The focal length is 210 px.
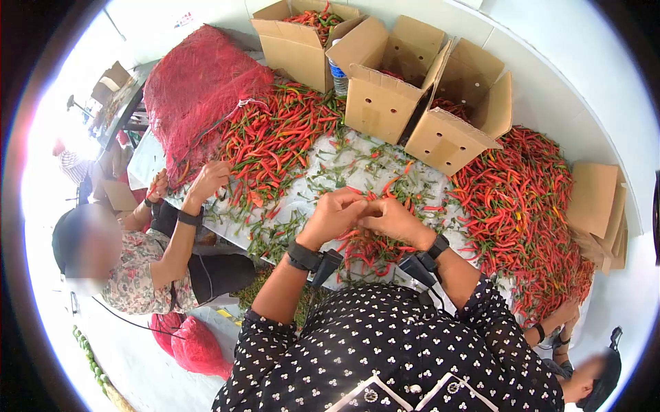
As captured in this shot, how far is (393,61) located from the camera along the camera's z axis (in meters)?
0.494

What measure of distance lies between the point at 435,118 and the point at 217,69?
702 millimetres

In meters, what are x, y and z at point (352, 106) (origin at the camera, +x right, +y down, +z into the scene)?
(0.007, -0.262, 0.445)

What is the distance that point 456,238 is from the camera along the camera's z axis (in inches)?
19.98

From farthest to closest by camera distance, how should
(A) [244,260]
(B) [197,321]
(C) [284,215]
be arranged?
(B) [197,321]
(A) [244,260]
(C) [284,215]

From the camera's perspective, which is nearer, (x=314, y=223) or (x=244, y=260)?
(x=314, y=223)

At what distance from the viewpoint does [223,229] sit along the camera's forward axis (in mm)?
477

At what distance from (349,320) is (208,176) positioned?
0.443m

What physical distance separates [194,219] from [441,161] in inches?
24.69

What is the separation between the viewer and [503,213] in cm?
44.5

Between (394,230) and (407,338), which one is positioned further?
(394,230)

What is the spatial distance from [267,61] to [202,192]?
0.474 meters

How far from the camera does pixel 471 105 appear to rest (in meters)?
0.496

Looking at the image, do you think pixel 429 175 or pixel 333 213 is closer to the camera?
pixel 333 213

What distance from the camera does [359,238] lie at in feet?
1.545

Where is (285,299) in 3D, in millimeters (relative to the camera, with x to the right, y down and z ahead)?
(-102, 131, 312)

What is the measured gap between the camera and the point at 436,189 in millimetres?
527

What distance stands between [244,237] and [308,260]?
251mm

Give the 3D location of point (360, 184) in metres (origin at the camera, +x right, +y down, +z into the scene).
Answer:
(0.028, -0.082, 0.514)

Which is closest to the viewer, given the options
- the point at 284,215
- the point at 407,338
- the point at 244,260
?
the point at 407,338

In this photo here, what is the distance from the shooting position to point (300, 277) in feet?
1.089

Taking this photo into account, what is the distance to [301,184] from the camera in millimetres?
509

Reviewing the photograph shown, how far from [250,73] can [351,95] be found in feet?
1.194
